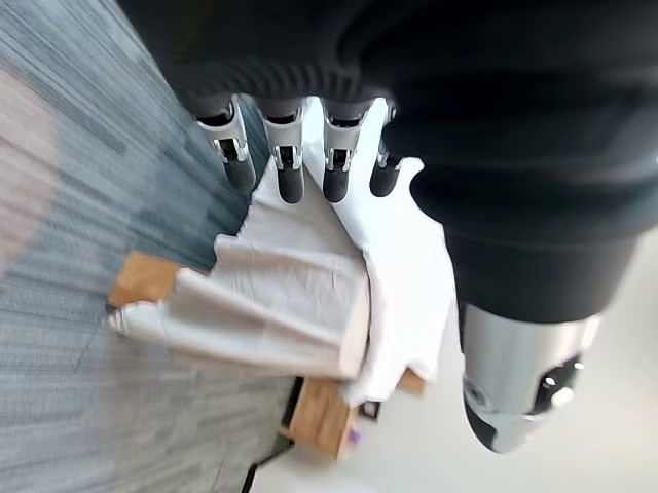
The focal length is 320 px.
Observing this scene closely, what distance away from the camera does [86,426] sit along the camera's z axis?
766 millimetres

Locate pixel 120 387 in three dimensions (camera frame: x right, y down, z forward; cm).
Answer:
(-55.0, 31.4, 82.6)

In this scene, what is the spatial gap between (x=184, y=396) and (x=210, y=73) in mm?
1192

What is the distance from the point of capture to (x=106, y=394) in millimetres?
793

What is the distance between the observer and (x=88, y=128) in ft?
2.00

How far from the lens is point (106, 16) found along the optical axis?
1.923 ft

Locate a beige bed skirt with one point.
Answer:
(247, 319)

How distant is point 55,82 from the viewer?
0.54m

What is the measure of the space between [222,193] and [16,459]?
2.495 feet

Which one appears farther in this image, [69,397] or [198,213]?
[198,213]

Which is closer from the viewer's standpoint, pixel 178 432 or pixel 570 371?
pixel 570 371

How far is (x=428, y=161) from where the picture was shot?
0.07m

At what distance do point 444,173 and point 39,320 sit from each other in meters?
0.82

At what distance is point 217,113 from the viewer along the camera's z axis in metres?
0.10

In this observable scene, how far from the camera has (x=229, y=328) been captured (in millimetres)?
638

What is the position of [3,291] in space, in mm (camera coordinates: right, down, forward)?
(-575, 45, 553)

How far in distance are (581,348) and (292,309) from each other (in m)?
0.58

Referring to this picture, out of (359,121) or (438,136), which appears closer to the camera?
(438,136)
